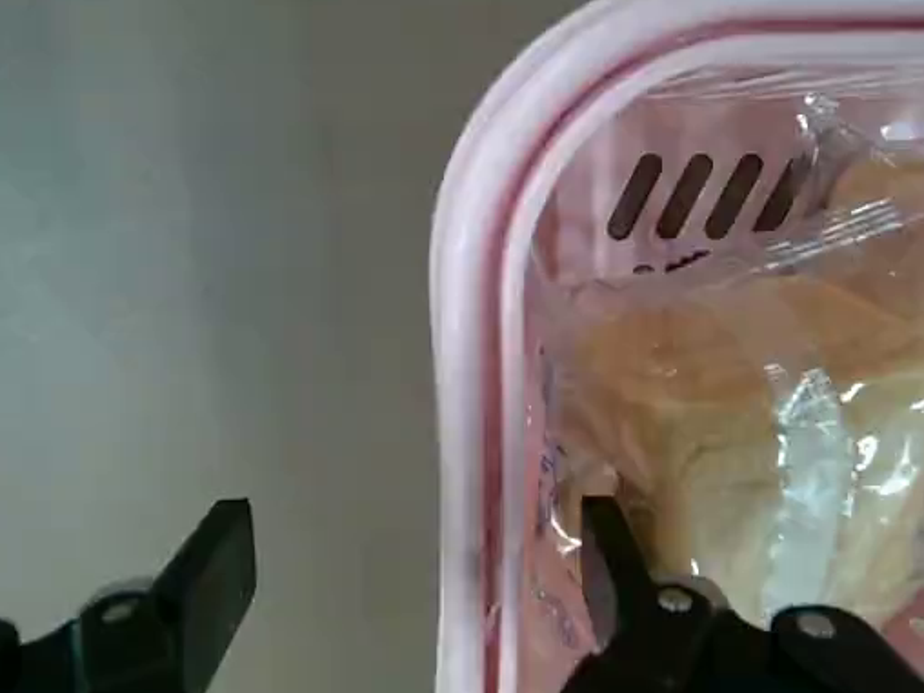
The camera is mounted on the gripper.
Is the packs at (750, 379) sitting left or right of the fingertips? right
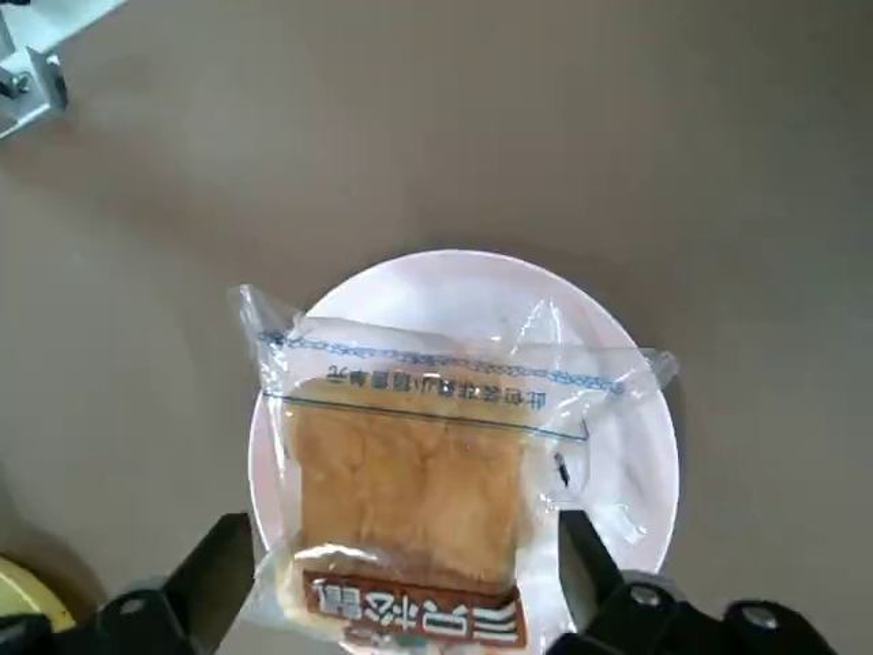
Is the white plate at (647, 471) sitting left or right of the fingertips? right
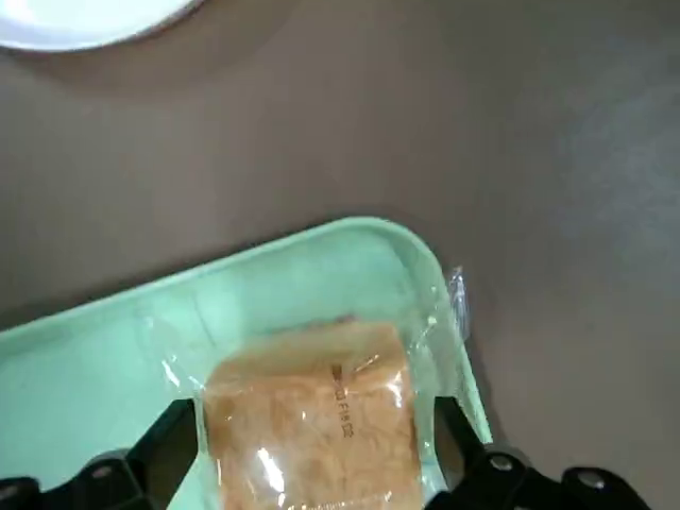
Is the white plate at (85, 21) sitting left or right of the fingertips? left
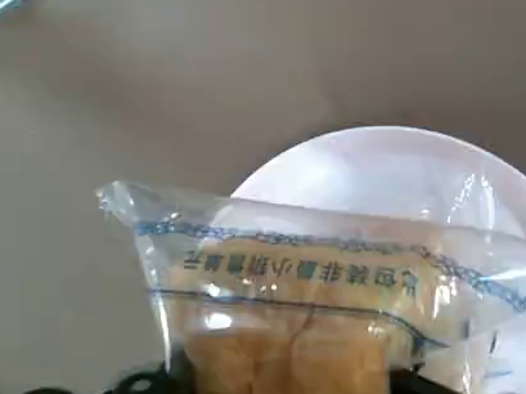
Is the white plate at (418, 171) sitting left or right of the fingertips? right
